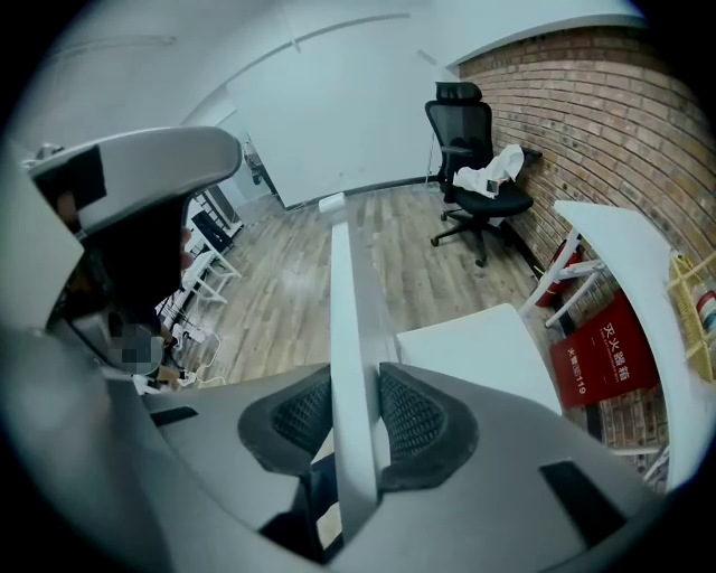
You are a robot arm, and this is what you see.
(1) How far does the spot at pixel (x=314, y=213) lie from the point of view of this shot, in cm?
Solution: Approximately 218.2 cm.
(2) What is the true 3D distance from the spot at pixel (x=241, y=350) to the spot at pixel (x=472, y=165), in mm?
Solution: Approximately 2201 mm.
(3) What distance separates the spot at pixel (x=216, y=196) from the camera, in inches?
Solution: Approximately 90.7 in.
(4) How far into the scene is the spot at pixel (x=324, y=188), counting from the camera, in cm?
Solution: Approximately 218.8 cm.
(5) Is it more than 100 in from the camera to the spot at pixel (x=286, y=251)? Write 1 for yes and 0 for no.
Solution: 0
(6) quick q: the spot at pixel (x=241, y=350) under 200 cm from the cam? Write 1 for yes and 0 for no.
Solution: 1
